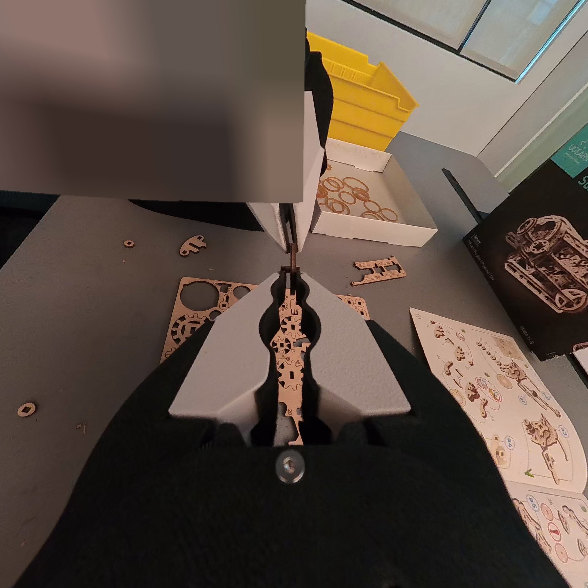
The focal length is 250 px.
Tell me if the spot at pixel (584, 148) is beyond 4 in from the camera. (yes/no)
Yes
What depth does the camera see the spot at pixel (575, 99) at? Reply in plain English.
88.4 in.
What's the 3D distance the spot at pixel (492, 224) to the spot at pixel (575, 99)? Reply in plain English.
Best guess: 133.9 in.
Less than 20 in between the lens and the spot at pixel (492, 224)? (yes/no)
Yes
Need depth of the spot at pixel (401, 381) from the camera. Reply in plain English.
2.8 in or so.
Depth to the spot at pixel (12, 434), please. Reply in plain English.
The depth is 5.4 in.
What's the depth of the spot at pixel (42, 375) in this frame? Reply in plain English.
Looks like 6.1 in.
